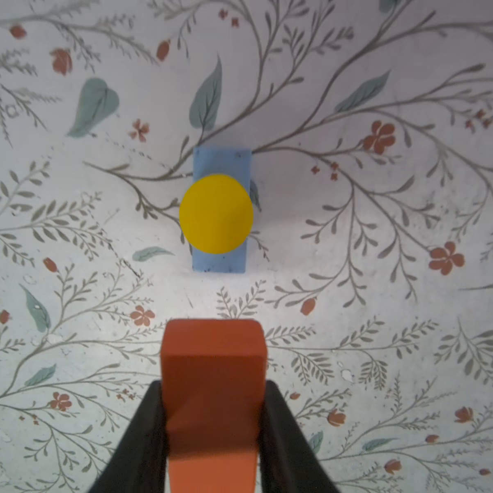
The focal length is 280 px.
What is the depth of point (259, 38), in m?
0.13
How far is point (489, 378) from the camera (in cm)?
17.2
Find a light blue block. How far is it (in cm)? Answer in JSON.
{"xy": [215, 161], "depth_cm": 13.5}
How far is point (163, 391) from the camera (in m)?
0.08
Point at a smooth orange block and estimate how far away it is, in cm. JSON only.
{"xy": [212, 351], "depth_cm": 7.5}
